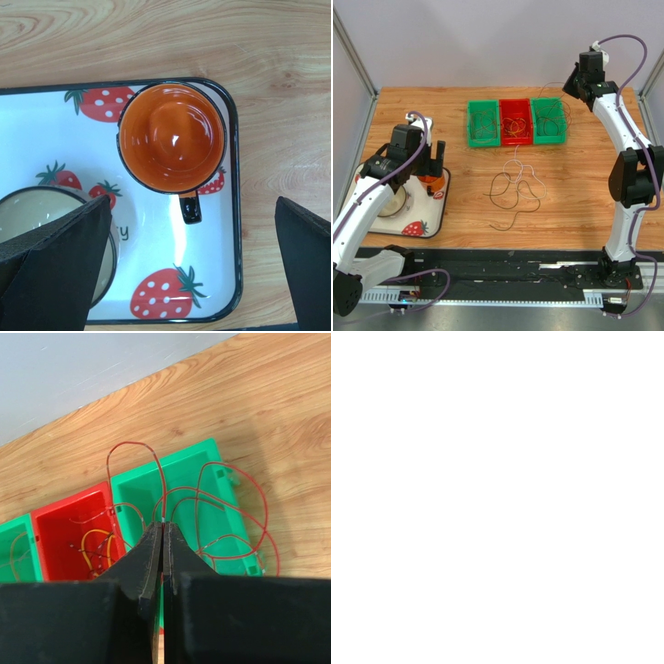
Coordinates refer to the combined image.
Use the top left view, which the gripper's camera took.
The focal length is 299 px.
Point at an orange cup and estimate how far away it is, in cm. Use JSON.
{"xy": [172, 137], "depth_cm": 31.0}
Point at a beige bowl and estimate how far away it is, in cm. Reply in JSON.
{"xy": [27, 213], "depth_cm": 28.0}
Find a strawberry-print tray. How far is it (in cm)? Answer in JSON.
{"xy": [0, 131], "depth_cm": 32.7}
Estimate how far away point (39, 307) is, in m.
0.081
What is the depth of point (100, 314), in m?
0.343
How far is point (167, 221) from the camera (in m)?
0.334
